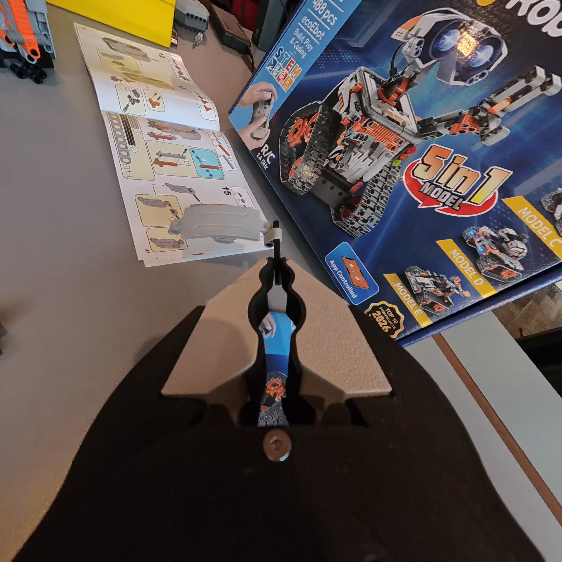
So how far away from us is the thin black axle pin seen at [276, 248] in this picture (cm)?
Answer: 15.4 centimetres
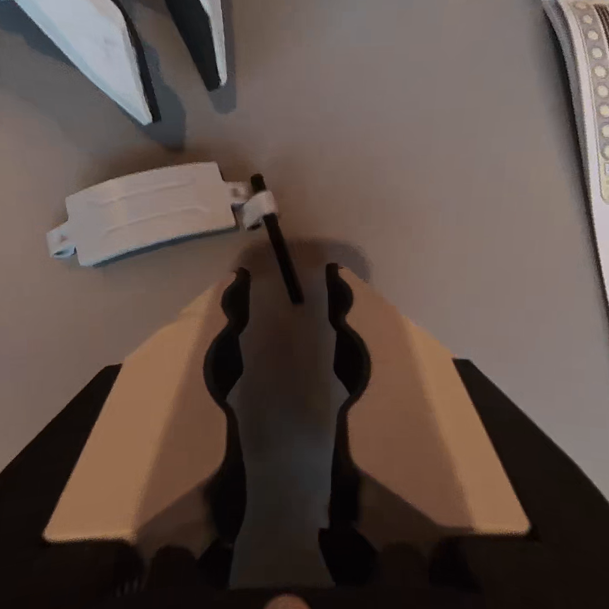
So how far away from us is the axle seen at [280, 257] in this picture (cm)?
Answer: 15.0 centimetres
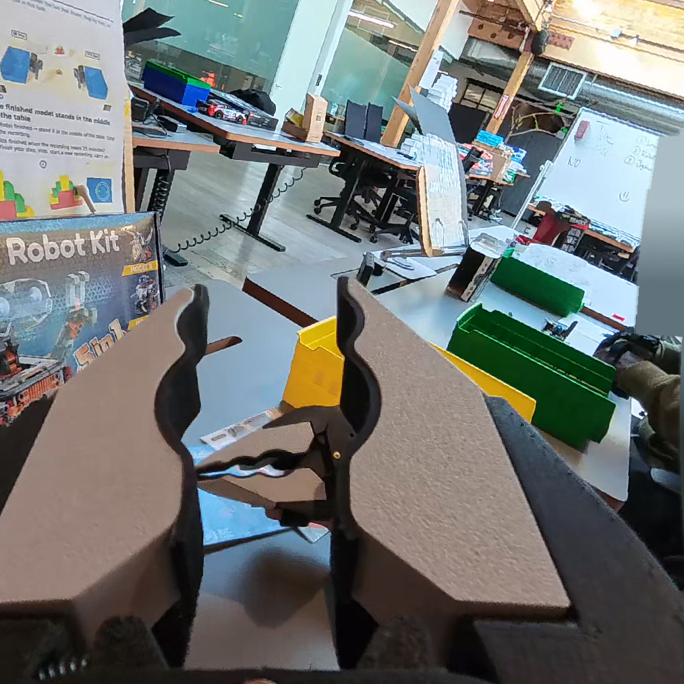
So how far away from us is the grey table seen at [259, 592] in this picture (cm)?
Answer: 44.8 centimetres
